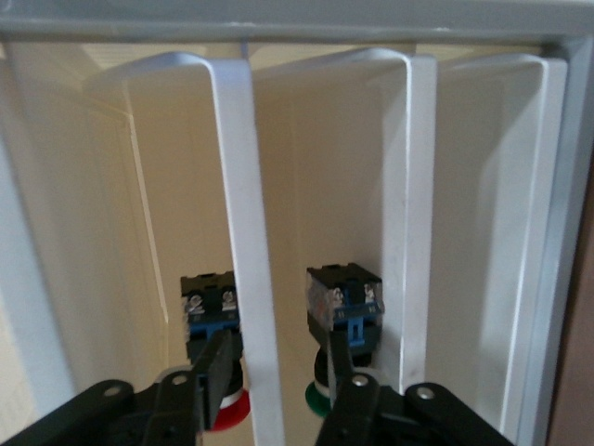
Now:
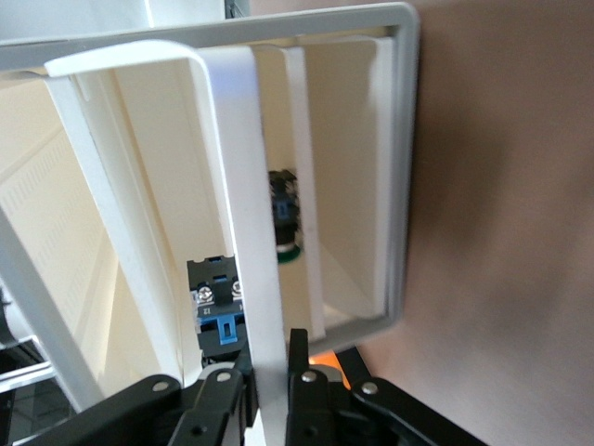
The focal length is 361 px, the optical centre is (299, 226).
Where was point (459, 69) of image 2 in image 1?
out of view
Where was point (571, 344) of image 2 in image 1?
out of view
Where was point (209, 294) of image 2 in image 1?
moved
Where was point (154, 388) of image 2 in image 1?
on the gripper
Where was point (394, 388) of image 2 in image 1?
on the gripper
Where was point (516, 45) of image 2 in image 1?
out of view
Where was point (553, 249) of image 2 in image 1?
out of view
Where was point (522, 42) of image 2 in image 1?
out of view
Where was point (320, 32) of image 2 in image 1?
[467, 35]
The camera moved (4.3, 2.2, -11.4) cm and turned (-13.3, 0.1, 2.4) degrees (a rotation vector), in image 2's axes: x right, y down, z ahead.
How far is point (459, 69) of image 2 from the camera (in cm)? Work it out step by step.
Match in image 1: out of view, so can't triangulate
Depth by eye ~ 22.2 cm
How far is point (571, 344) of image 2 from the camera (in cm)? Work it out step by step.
Match in image 1: out of view, so can't triangulate
Depth by eye ~ 19.1 cm
